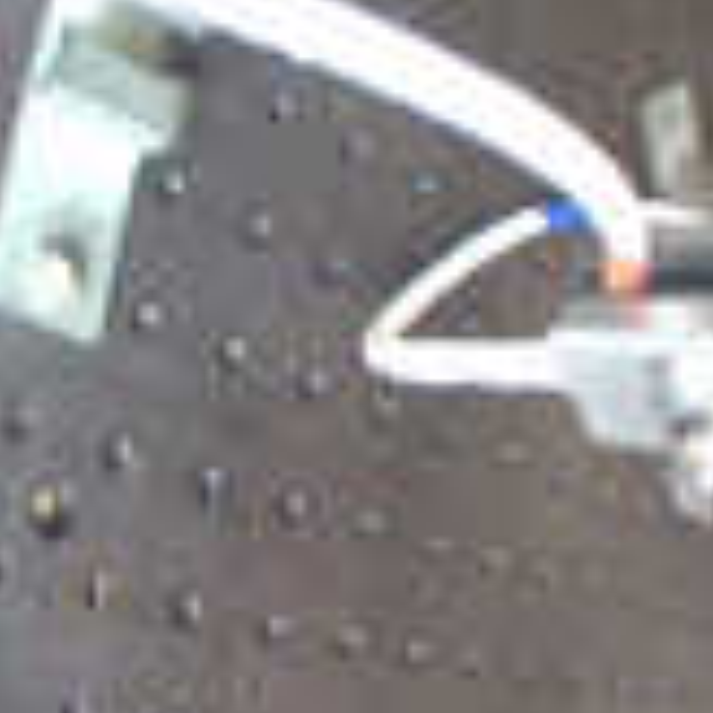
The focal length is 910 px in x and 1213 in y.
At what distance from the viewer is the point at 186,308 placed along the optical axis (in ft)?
0.734

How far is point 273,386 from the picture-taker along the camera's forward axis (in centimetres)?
23.8

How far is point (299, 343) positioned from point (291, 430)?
0.057ft

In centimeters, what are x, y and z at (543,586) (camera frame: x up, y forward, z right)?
(-5.9, 30.0, 6.3)

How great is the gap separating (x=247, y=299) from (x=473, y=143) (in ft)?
0.282

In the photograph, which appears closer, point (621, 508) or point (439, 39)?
point (439, 39)

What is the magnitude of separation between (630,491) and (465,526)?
0.266 ft

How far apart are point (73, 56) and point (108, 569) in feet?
0.300

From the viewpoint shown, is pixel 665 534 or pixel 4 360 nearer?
pixel 4 360

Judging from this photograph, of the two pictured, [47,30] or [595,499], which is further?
[595,499]

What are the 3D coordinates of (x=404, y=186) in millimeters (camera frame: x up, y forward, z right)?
(37, 261, 14)

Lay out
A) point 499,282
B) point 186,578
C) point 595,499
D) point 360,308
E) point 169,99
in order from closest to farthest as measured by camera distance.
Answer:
1. point 169,99
2. point 186,578
3. point 360,308
4. point 499,282
5. point 595,499

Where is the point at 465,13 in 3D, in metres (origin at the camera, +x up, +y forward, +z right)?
(0.079, 0.272, 0.033)

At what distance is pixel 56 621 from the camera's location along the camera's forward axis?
0.673ft

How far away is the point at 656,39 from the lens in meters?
0.328

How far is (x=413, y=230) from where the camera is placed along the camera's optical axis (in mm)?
263

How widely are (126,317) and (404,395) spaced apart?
0.085 meters

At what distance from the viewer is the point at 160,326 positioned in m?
0.220

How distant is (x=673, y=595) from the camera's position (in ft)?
1.119

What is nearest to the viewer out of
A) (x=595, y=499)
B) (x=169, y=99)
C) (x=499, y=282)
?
(x=169, y=99)

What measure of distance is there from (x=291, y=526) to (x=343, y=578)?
0.021 meters

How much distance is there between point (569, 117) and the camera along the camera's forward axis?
0.300 meters

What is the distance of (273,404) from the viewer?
0.238 metres
